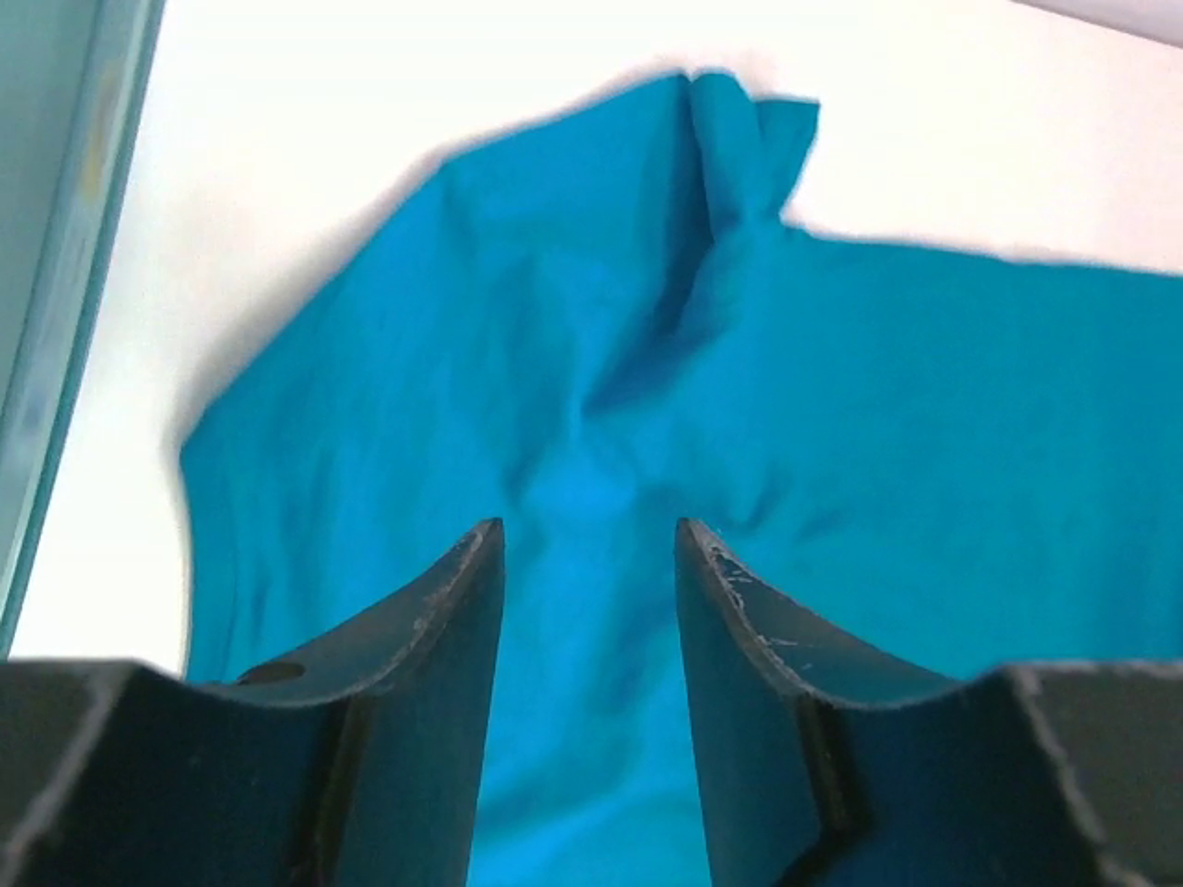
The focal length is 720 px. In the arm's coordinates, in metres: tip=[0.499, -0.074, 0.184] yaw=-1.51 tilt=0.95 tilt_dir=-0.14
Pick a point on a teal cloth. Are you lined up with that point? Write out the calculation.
Teal cloth: pixel (588, 346)
Spot straight below the gripper: (491, 506)
Gap right in the picture: about 0.041 m
Gap up in the picture: about 0.066 m
Picture right, in the arm's axes = (cos(yaw), sin(yaw)) = (cos(-1.51), sin(-1.51)) = (0.061, -0.998)
Picture up, in the arm's axes = (-sin(yaw), cos(yaw)) = (0.998, 0.061)
Move = gap right * picture right + gap up * picture up = 0.041 * (0.061, -0.998) + 0.066 * (0.998, 0.061) = (0.068, -0.037) m
Goal = tip + move = (0.499, -0.074) + (0.068, -0.037) = (0.567, -0.111) m
Length of the move = sqrt(0.068^2 + (-0.037)^2) = 0.077 m
Lined up (within 0.02 m)? 0.077 >= 0.02, so no
